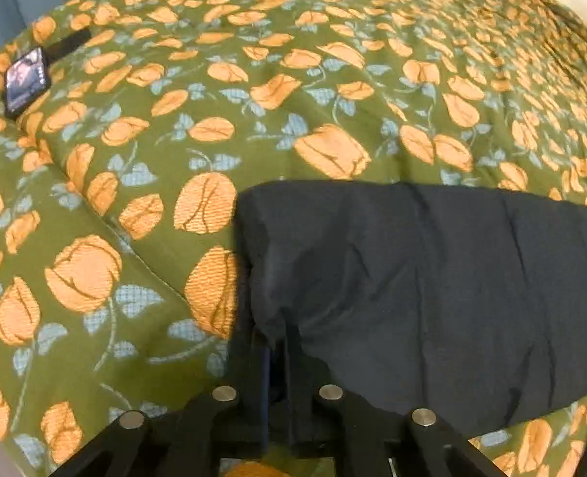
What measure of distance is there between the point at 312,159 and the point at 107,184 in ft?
0.40

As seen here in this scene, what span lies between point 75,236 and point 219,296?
92 mm

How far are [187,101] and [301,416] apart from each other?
0.653 ft

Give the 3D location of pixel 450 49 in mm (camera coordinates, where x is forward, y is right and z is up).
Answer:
(310, 220, 262)

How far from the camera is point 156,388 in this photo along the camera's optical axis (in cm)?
10.5

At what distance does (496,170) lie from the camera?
0.21 m

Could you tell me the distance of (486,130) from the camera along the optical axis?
231 millimetres

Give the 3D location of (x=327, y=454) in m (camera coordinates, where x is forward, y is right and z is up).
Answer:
(0.062, 0.010, -0.055)

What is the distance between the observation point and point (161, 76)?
0.662ft

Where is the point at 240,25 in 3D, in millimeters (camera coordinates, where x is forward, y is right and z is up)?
(277, -55, 247)

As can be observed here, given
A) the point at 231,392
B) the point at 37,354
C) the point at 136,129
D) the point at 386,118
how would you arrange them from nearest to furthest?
the point at 231,392
the point at 37,354
the point at 136,129
the point at 386,118

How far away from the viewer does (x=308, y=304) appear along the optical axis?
11.9 cm

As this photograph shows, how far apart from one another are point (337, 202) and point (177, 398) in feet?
0.38

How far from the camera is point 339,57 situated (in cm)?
24.2

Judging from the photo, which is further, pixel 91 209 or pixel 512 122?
pixel 512 122

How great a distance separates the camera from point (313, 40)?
0.26 m

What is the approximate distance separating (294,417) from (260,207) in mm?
93

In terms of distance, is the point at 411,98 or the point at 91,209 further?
the point at 411,98

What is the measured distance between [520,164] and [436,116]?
0.10 m

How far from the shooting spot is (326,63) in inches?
9.15

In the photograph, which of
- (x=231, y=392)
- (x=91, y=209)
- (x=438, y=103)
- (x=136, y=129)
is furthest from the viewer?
(x=438, y=103)

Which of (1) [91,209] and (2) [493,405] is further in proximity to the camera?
(1) [91,209]

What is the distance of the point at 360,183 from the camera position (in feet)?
0.51
